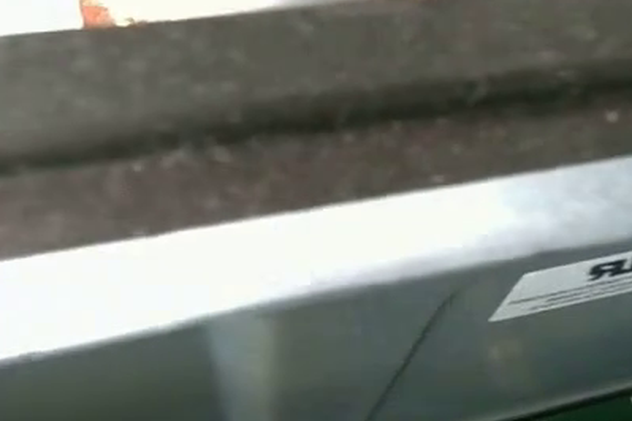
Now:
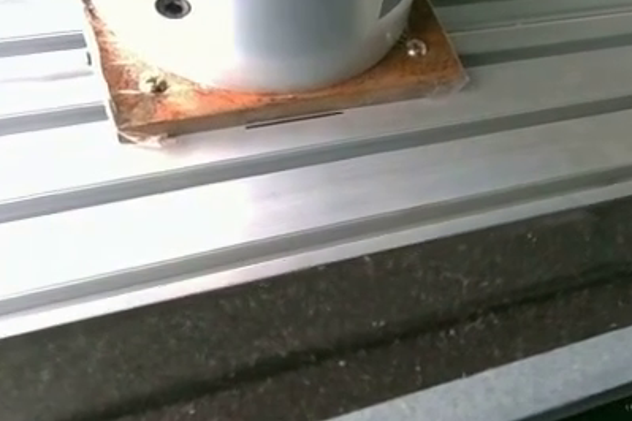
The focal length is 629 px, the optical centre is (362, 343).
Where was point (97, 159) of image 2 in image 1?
hidden
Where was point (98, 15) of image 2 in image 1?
out of view
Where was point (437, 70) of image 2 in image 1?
hidden
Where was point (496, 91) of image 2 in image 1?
hidden
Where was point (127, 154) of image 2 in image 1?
hidden
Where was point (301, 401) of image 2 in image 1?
moved
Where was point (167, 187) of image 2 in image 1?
hidden
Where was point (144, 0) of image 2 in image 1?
out of view
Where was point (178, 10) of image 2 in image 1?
out of view
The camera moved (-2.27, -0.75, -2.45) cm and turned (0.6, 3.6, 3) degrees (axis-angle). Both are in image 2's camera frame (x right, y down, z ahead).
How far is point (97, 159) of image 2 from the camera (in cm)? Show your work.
In image 1: hidden, so can't triangulate
Depth by eye ≈ 25.1 cm
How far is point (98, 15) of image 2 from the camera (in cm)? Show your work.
In image 1: out of view, so can't triangulate
Depth by eye ≈ 26.4 cm
